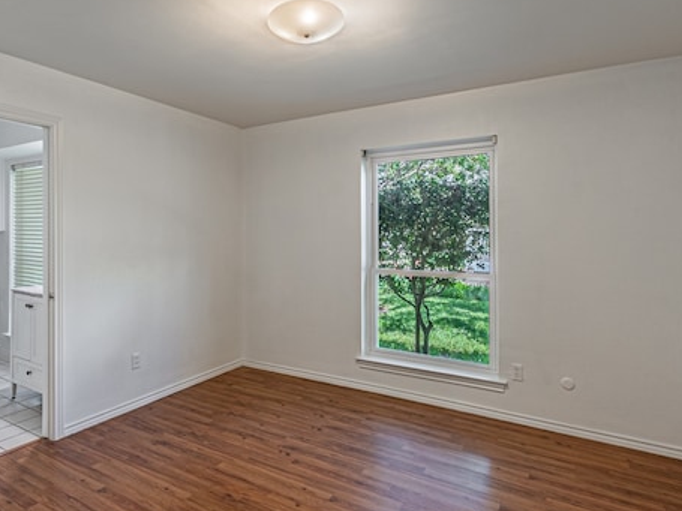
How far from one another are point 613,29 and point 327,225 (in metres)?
2.46

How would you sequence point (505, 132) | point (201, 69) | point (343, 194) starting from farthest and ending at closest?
1. point (343, 194)
2. point (505, 132)
3. point (201, 69)

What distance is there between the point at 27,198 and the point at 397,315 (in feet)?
13.1

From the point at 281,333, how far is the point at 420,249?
63.5 inches

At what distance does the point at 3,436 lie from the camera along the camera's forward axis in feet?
9.60

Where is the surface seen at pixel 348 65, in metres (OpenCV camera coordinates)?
(0.04, -1.23, 2.91)

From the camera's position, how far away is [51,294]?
9.55ft

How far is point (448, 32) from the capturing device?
2501 mm

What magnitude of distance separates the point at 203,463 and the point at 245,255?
91.9 inches

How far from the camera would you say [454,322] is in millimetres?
3803

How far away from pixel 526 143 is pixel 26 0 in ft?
10.3

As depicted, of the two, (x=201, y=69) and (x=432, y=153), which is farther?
(x=432, y=153)

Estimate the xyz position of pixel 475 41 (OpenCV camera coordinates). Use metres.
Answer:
(0.76, -1.22, 2.62)

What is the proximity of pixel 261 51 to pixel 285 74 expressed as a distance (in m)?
0.39

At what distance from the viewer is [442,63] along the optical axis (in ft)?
9.65

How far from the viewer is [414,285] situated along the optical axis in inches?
156

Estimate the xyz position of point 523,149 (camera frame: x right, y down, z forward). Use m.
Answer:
(1.31, -0.77, 3.38)

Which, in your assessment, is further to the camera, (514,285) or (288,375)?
(288,375)

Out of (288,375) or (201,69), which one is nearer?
(201,69)

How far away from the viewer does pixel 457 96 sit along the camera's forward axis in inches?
140

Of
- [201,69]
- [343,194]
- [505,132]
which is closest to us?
[201,69]

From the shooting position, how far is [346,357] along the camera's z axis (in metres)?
4.12

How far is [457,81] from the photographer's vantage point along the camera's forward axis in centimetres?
329
